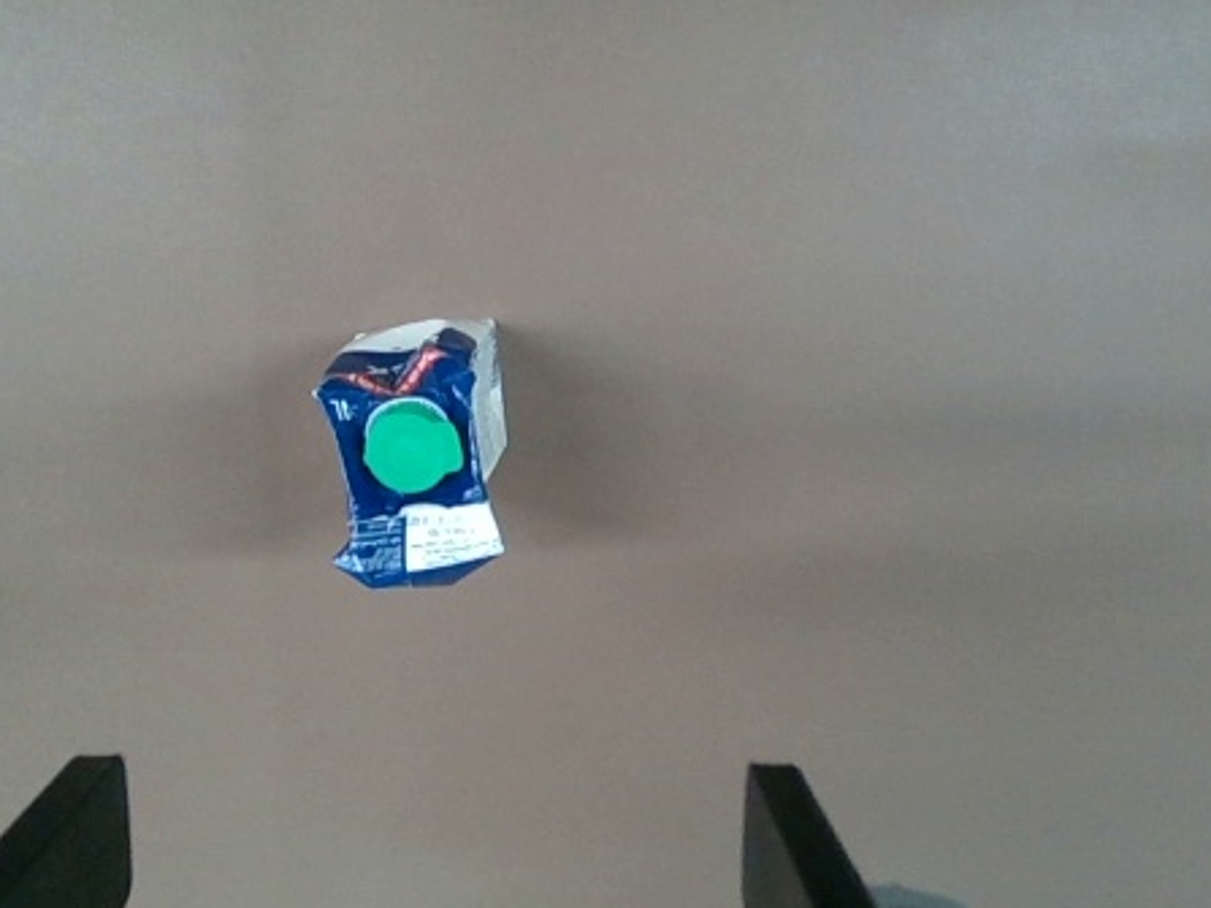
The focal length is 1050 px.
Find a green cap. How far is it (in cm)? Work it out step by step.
Location: (410, 432)
Edges: (370, 465), (455, 422)
Apparent size = √((455 − 370)² + (465 − 422)²) = 95 px
Real size ≈ 3.4 cm
Depth = focal length × real size ÷ apparent size = 1050 × 3.4 ÷ 95 = 37.6 cm
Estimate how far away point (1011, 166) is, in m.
0.548
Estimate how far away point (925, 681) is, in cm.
60.0
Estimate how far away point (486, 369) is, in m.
0.481
